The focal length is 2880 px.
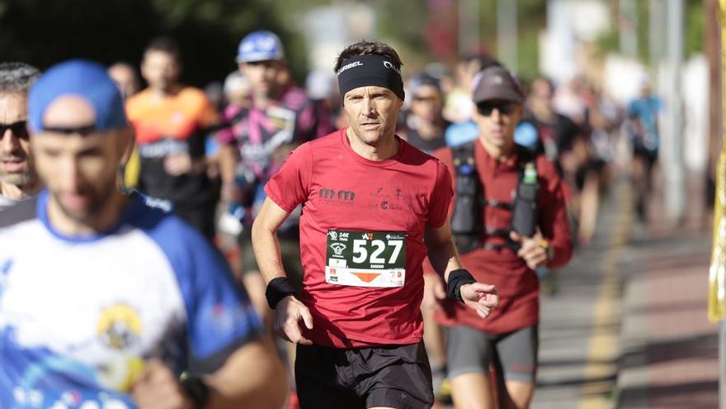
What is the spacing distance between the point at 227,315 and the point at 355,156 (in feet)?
13.0

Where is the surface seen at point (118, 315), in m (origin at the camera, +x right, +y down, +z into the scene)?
(-0.54, 0.25, 6.39)

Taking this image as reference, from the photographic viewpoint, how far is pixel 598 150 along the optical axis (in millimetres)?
41656

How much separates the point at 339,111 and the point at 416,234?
88.8 feet

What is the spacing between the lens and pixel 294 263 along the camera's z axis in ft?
56.6

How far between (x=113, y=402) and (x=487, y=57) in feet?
45.6

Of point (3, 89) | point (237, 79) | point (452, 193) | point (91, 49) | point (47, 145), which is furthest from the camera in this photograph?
point (91, 49)

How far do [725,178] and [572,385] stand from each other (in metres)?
5.52

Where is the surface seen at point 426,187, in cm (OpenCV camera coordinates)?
(23, -6, 1042)

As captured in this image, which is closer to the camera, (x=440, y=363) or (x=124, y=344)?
(x=124, y=344)

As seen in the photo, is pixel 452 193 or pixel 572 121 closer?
pixel 452 193

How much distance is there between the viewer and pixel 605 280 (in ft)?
102

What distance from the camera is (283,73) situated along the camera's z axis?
60.2ft

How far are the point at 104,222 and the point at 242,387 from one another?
1.57 feet

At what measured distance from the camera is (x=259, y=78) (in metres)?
18.0

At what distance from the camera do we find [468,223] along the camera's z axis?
1336 cm

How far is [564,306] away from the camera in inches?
1057

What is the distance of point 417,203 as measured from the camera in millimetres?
10352

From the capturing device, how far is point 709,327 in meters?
22.6

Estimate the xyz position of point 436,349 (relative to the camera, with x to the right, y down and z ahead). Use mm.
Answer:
(485, 954, 18922)

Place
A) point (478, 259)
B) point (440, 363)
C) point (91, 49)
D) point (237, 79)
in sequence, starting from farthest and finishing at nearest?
1. point (91, 49)
2. point (237, 79)
3. point (440, 363)
4. point (478, 259)

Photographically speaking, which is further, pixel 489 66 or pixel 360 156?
pixel 489 66

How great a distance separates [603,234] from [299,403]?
31.5m
